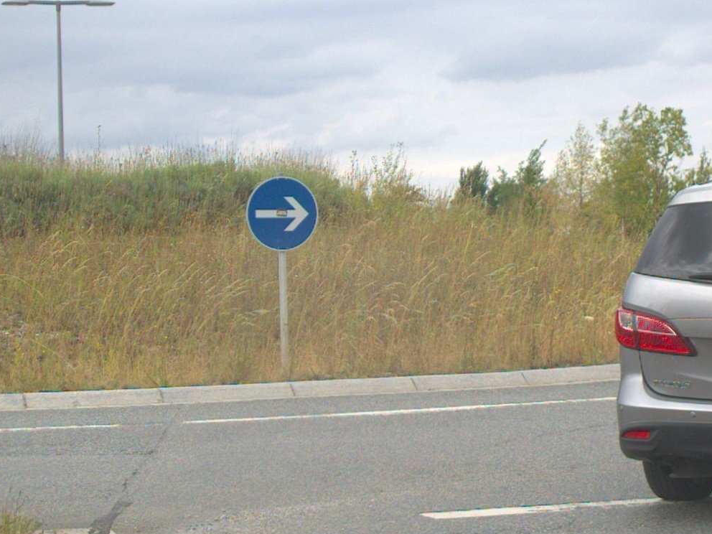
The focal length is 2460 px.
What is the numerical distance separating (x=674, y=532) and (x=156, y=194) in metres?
15.3

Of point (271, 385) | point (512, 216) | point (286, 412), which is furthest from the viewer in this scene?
point (512, 216)

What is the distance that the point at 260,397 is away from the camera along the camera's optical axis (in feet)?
59.2

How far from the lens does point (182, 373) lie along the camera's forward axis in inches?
728

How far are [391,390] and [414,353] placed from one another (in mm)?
1127

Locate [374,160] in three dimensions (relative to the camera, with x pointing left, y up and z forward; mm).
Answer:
(-235, 1369, 31767)

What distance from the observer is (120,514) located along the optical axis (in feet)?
39.0

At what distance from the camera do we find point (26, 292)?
21.9 metres

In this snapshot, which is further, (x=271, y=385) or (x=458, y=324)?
(x=458, y=324)

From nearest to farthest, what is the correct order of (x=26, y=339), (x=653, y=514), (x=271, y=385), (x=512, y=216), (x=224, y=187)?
(x=653, y=514) < (x=271, y=385) < (x=26, y=339) < (x=224, y=187) < (x=512, y=216)

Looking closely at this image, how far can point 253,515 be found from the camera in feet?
38.7

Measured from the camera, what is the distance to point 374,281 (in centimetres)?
2305

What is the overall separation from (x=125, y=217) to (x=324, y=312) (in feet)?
13.1

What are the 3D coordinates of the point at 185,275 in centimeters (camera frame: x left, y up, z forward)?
(156, -8, 2247)

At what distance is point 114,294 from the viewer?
2192 centimetres

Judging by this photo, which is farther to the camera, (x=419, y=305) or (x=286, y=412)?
(x=419, y=305)

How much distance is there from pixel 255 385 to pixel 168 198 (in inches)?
303

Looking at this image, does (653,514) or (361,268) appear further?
(361,268)

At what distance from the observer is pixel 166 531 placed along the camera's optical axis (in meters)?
11.2

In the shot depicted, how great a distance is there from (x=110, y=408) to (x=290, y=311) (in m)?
4.32

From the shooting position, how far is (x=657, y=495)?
454 inches

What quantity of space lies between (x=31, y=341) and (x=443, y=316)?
3595 millimetres

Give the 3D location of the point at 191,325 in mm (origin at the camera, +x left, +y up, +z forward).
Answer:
(1407, -499, 20959)
